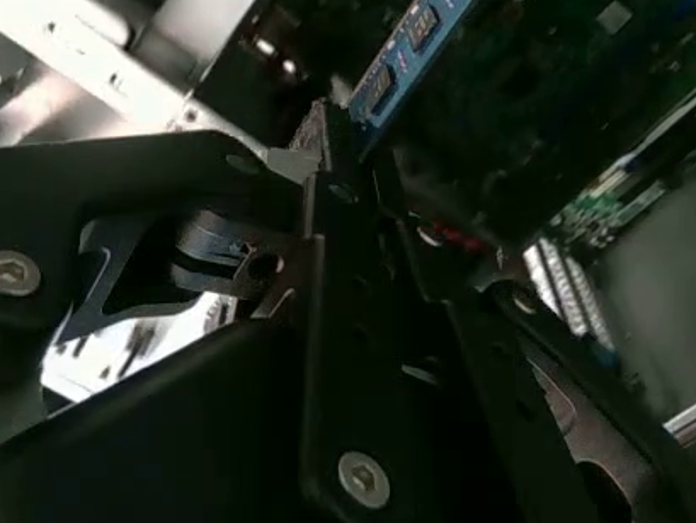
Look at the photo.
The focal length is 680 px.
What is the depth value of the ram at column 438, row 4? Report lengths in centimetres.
14.8 cm
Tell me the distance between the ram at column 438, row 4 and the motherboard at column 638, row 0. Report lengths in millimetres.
238 mm
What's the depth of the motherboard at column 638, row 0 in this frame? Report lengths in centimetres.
33.7 cm
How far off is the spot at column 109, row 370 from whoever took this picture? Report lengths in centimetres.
52.0 cm
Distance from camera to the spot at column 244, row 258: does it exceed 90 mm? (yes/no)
Yes
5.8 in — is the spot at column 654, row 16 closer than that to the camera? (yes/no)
No
